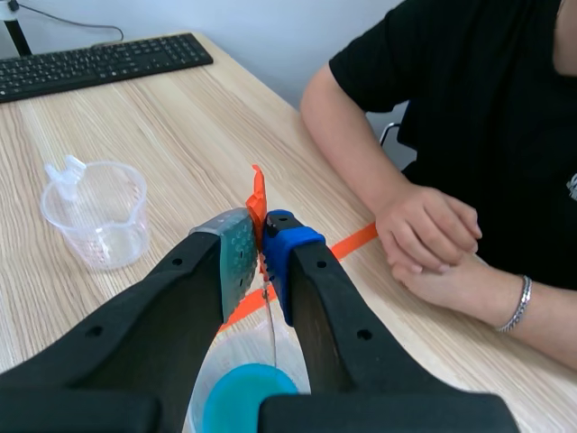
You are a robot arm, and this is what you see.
what's the real distance the surface at (289, 147) to the surface at (296, 378)
Use mm.
Answer:
345mm
dist the surface at (422, 116) to the surface at (423, 297) in mm?
Answer:
305mm
From this vantage point, how far off is the surface at (5, 82) in mm?
Answer:
569mm
I need to know which of the surface at (289, 147) and the surface at (377, 278) is farther from the camera.
Answer:
The surface at (289, 147)
